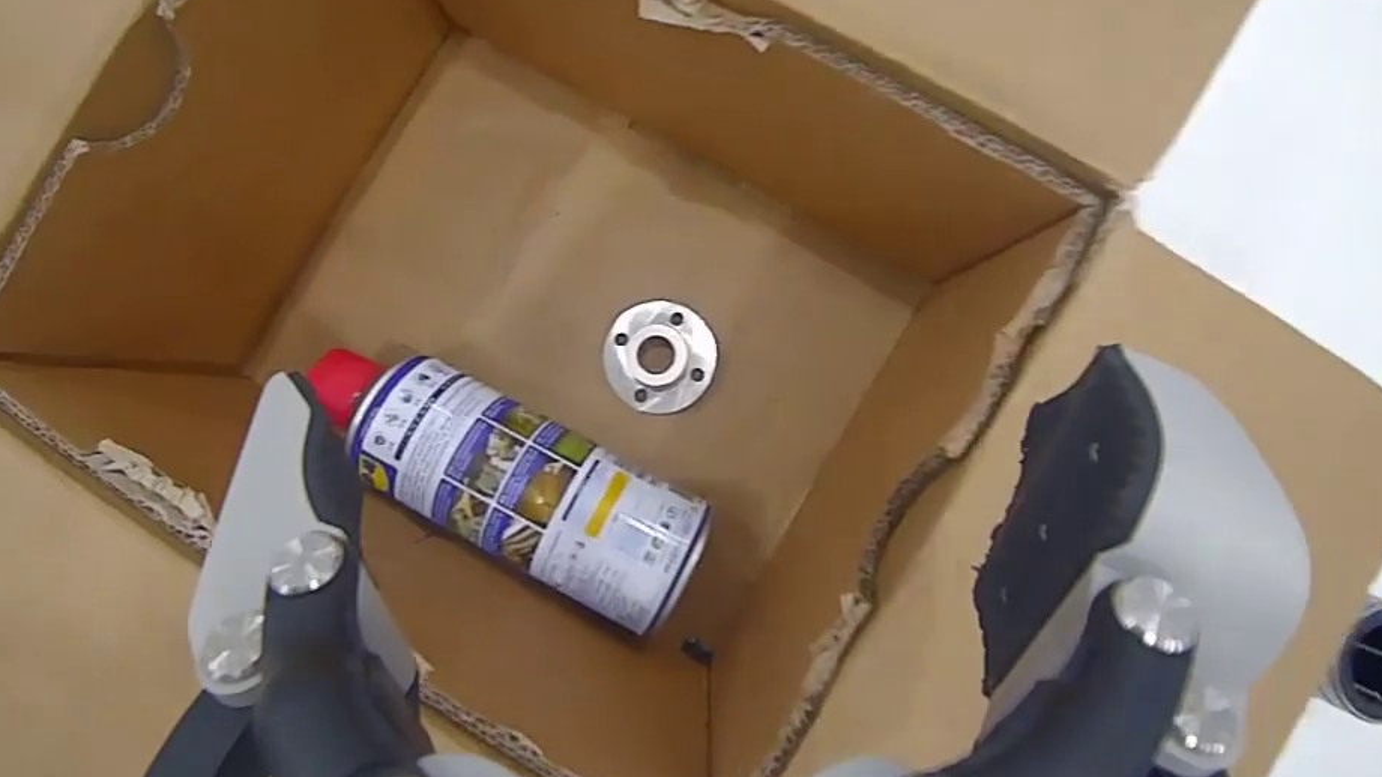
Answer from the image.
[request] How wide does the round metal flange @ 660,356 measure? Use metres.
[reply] 0.058 metres
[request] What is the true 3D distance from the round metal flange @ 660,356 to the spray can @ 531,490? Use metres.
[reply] 0.097 metres
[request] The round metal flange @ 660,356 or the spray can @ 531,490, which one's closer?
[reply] the spray can
